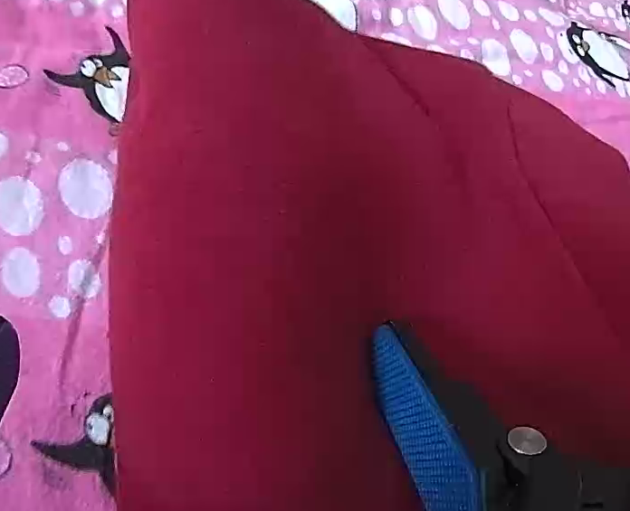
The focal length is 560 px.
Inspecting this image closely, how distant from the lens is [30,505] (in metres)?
0.114

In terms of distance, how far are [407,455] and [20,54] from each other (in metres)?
0.194

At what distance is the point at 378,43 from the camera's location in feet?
0.579

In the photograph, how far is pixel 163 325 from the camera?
0.320 ft

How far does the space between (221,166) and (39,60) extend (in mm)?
127

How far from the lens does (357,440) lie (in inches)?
3.94

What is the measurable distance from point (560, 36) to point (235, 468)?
0.314 metres

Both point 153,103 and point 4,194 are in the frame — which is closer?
point 153,103

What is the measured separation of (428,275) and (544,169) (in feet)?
0.212

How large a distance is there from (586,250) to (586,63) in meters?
0.205

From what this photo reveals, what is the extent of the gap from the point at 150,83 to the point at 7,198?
69 mm

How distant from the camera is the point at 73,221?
162 millimetres

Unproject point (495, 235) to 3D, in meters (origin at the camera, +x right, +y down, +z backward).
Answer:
(0.049, -0.004, -0.146)

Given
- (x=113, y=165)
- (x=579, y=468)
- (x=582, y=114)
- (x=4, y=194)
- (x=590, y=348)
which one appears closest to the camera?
(x=579, y=468)

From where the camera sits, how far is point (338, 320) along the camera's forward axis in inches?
4.33

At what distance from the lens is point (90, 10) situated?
0.208 metres

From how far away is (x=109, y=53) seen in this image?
20.5 centimetres

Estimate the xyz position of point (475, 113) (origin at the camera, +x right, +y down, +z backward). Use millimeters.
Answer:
(53, -44, -172)

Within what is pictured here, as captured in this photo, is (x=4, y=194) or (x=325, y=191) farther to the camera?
(x=4, y=194)

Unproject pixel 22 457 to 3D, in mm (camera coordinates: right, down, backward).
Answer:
(-70, 53, -119)

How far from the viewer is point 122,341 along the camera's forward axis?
9.9 centimetres

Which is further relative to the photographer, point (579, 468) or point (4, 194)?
point (4, 194)

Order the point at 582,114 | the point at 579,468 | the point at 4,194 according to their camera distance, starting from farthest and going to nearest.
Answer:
the point at 582,114, the point at 4,194, the point at 579,468
